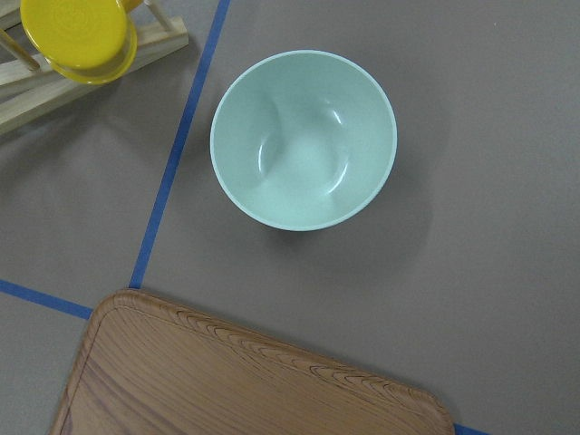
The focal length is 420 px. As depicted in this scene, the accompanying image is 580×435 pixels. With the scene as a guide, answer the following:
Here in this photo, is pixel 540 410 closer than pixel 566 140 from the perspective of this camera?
Yes

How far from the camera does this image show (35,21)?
0.281 metres

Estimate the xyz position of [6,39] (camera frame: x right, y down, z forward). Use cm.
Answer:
(-20.8, -13.3, 30.7)

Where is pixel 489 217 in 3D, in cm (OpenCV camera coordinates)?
(15.9, -0.2, 33.7)

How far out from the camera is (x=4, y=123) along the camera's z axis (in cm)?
37.6

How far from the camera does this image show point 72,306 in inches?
14.20

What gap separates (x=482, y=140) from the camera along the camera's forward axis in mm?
347

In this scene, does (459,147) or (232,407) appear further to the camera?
(459,147)

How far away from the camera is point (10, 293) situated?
36.8cm

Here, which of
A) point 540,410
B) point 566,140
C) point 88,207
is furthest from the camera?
point 88,207

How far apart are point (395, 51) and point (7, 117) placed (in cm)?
34.8

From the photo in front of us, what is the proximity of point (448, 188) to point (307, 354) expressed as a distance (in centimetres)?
17.5

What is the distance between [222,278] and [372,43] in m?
0.240

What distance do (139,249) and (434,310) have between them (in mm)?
249

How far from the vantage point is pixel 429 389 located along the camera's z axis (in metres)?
0.323

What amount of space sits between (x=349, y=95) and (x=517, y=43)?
0.519ft

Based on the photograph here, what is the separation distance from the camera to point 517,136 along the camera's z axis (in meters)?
0.344

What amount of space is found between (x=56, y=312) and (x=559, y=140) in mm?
443

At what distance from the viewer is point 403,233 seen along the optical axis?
13.47 inches

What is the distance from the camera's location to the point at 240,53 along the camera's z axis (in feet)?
1.245

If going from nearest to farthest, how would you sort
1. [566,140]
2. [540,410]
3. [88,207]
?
[540,410]
[566,140]
[88,207]

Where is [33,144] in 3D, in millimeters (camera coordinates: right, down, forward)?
(-236, -70, 387)

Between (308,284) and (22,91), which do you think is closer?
(308,284)
